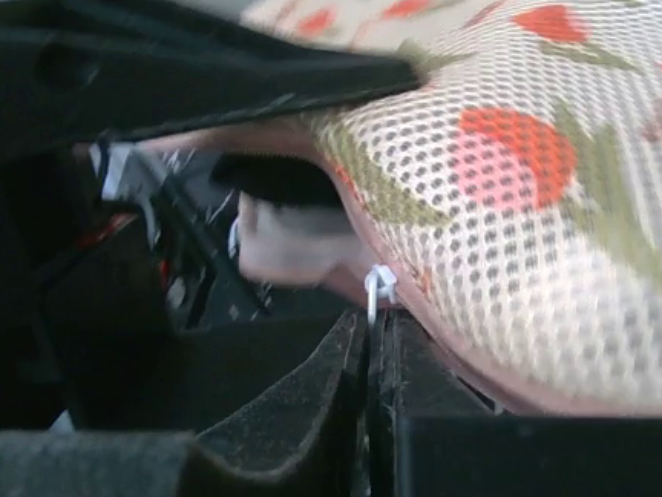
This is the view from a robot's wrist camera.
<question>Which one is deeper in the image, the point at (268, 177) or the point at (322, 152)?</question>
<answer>the point at (268, 177)</answer>
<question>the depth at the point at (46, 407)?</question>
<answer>0.158 m</answer>
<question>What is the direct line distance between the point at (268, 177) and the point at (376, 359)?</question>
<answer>0.085 m</answer>
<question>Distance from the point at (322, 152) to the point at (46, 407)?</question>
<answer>0.085 m</answer>
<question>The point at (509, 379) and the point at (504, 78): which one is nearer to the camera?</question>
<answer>the point at (509, 379)</answer>
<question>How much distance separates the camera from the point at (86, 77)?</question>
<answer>0.118 m</answer>
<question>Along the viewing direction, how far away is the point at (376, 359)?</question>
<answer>0.109 m</answer>
